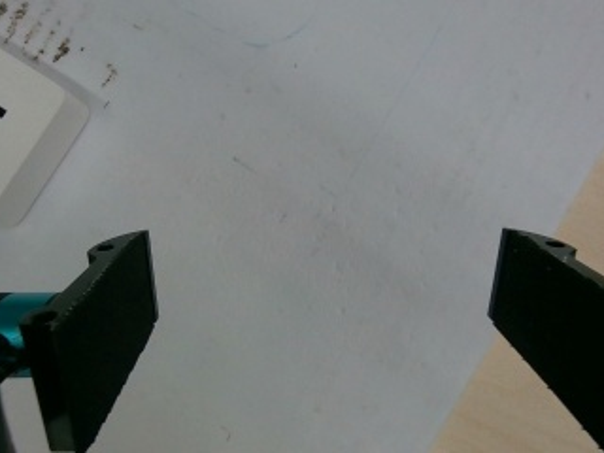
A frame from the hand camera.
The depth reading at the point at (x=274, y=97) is 246 mm.
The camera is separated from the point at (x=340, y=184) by 244 mm.
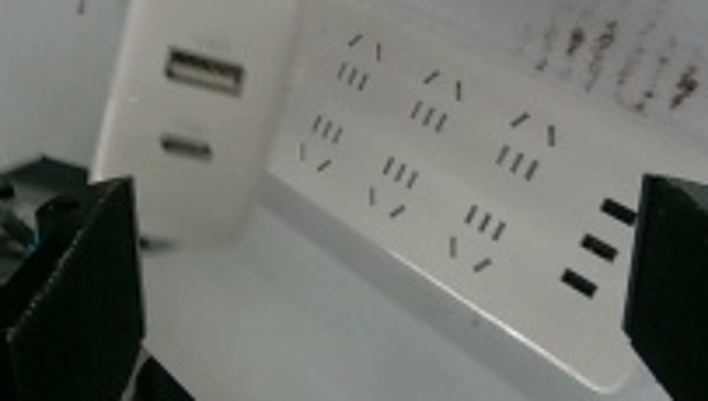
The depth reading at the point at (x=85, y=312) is 83 mm.
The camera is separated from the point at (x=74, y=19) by 480 mm.
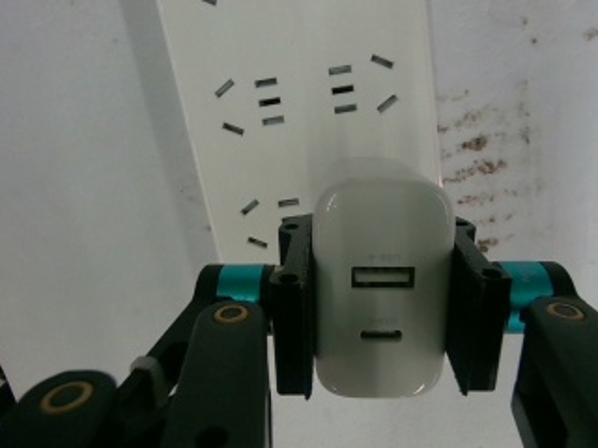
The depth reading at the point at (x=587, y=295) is 177 mm.
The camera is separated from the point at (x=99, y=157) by 180 mm.
